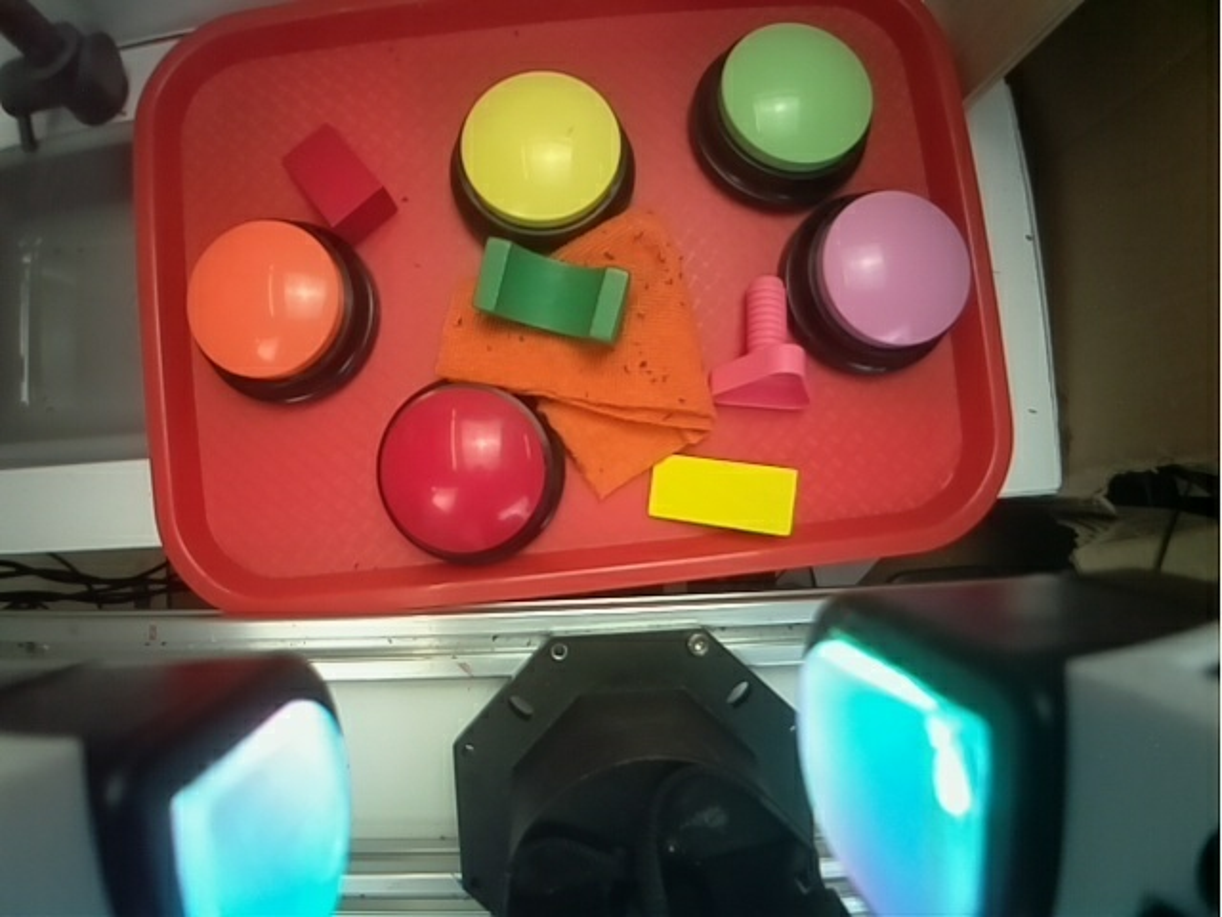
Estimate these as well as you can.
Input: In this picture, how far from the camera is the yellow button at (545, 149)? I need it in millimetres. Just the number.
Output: 272
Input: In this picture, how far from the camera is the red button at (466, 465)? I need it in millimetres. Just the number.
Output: 268
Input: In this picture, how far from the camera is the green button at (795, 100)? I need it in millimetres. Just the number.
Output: 277
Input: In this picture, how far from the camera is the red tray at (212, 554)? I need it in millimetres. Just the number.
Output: 288
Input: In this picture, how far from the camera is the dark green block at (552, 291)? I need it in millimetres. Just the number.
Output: 278
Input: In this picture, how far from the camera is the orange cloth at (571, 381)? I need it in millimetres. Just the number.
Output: 284
